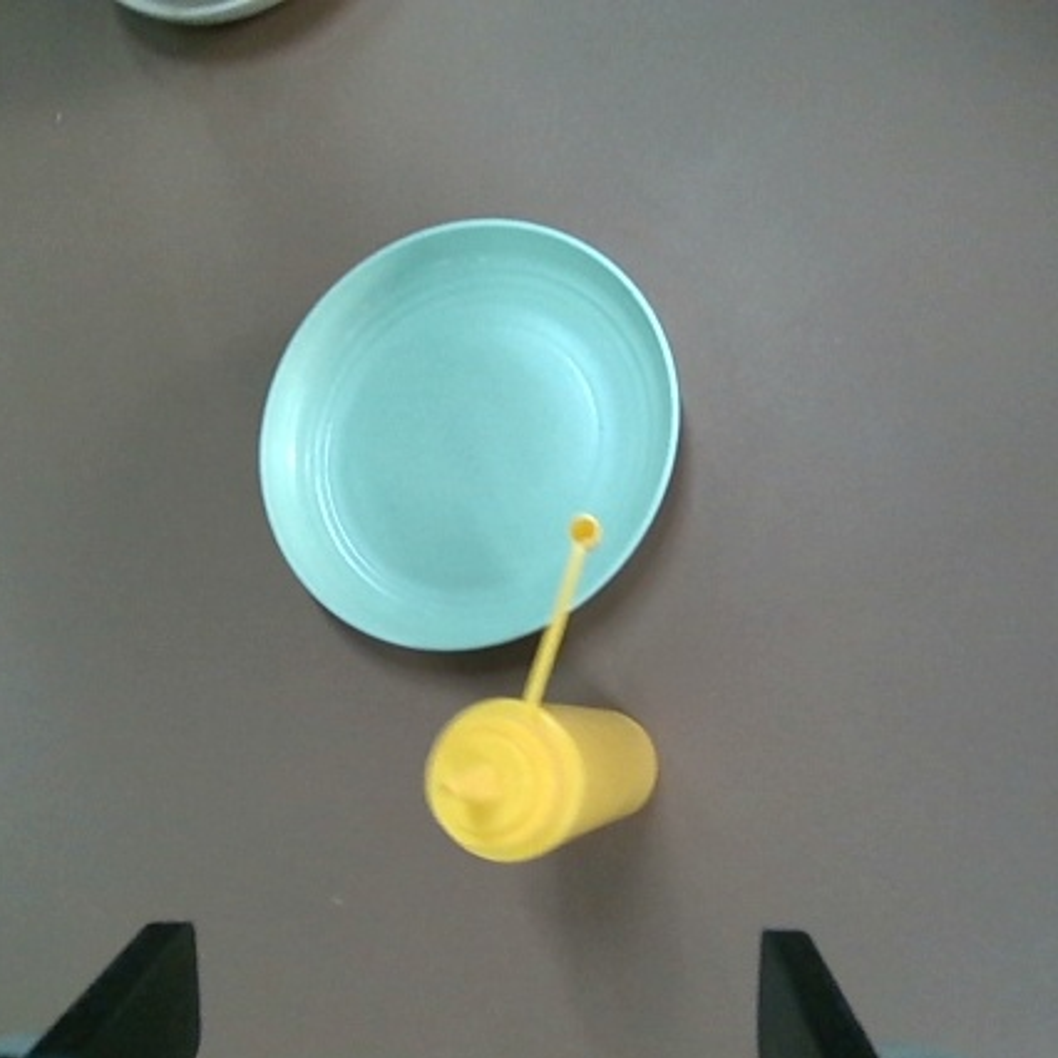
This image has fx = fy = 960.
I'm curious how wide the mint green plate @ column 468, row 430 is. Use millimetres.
199mm
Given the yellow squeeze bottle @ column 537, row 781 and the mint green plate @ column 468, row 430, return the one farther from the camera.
the mint green plate
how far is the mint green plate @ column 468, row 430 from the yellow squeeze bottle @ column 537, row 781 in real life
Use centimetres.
22.3cm
